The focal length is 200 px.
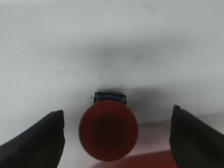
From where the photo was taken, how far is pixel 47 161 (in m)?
0.094

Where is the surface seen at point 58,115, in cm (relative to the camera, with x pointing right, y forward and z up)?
(-2.9, 10.8, -1.7)

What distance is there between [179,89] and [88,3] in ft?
0.420

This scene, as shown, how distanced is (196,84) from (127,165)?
0.352ft

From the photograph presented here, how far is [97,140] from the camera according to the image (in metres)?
0.130

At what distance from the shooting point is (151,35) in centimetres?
20.3

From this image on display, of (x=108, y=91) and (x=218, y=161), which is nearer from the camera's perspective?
(x=218, y=161)

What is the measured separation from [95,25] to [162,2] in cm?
7.3

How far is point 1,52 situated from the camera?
7.78 inches

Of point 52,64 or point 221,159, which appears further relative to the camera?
point 52,64

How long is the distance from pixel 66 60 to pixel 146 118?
3.93 inches

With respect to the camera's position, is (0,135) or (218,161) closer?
(218,161)

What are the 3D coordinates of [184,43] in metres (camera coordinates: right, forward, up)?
(0.075, 0.204, 0.042)

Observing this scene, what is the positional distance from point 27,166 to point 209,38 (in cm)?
20.1

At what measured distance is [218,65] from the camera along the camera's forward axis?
0.676 ft

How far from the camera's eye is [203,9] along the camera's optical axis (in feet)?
0.668

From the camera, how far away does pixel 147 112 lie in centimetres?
20.4

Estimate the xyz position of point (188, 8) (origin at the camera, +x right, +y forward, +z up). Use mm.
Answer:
(80, 203, 78)

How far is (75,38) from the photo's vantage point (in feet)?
0.656

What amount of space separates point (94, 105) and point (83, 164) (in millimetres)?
94

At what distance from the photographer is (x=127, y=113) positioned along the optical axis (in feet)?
0.435
